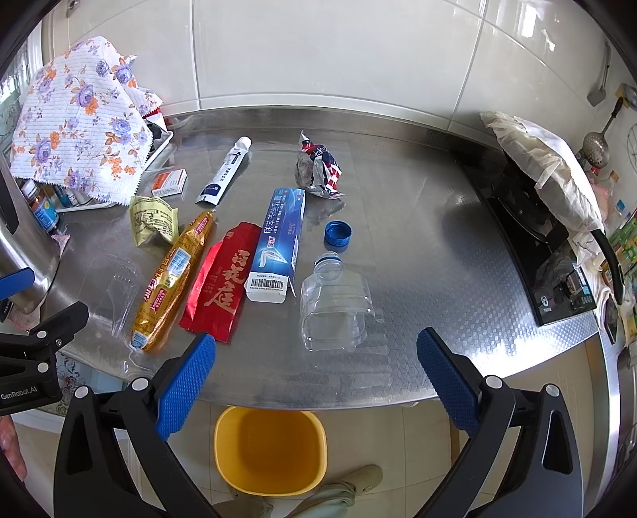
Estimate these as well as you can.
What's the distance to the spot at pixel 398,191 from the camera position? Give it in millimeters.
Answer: 378 mm
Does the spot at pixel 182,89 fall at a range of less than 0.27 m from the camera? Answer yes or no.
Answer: no
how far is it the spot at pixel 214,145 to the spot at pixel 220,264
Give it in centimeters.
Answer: 31.6 cm
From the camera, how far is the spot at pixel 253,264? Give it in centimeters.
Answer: 24.1 cm
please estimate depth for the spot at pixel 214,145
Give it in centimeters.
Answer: 42.6 cm
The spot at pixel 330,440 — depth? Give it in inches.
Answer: 29.8 in
